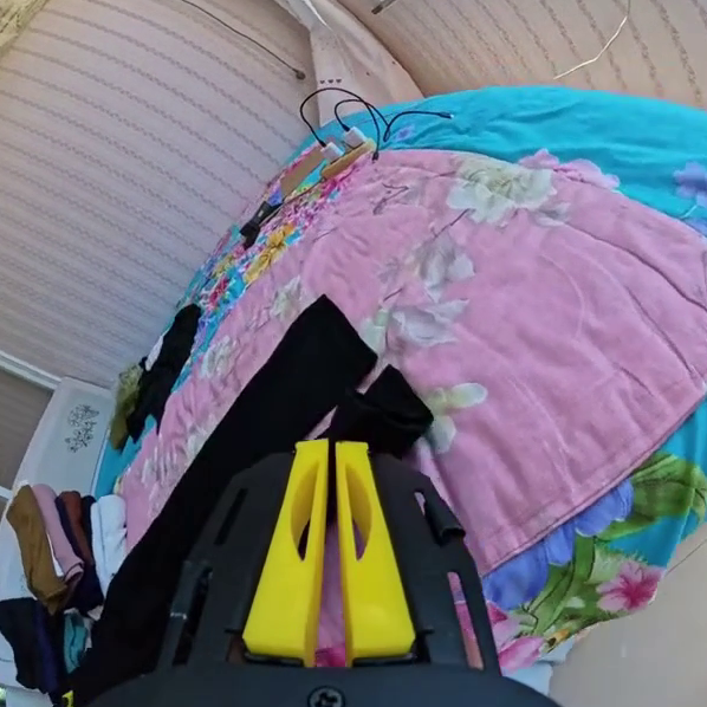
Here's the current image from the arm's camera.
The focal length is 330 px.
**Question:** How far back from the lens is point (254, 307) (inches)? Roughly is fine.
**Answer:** Approx. 27 in.

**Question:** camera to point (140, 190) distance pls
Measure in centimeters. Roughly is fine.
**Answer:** Approx. 135 cm.

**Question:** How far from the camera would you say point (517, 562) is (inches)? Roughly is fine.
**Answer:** Approx. 6 in.

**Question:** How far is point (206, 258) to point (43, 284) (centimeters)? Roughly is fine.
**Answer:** Approx. 94 cm.

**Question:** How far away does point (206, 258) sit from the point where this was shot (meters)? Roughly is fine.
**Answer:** Approx. 1.62 m.

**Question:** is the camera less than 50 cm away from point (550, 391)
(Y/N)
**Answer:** Y.

